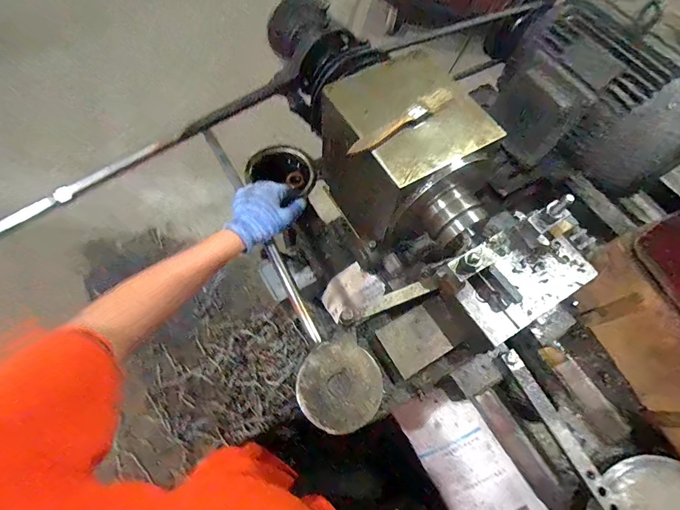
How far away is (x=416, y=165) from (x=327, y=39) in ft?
0.924

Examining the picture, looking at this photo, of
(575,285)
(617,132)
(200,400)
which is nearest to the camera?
(575,285)

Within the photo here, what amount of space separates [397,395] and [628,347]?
40.7cm

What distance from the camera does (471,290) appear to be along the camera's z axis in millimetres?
442

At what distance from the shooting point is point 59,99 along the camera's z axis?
0.955ft

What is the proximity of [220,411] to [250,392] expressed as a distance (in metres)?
0.114

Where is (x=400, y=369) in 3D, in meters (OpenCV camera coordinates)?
(0.075, 0.140, 0.437)

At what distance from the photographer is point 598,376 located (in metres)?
0.618

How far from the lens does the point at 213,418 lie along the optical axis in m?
1.173

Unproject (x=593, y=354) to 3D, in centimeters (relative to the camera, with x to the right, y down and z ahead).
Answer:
(44.1, 17.4, 61.9)

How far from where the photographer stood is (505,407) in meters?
0.455

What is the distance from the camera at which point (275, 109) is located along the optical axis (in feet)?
2.725

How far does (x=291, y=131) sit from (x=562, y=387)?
792mm

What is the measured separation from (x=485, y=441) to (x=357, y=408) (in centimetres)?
24.3

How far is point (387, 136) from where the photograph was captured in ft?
1.348

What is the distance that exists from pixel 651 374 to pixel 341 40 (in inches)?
27.29

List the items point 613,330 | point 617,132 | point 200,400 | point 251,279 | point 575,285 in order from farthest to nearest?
point 251,279 > point 200,400 > point 613,330 > point 617,132 > point 575,285

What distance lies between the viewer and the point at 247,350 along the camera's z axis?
1.278 metres

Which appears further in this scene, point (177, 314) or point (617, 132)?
point (177, 314)

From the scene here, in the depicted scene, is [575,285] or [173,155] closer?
[575,285]

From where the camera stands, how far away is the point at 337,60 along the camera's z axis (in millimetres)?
545

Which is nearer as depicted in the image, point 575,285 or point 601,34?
point 575,285

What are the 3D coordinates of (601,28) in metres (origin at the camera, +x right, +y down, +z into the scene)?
(0.390, -0.339, 0.532)
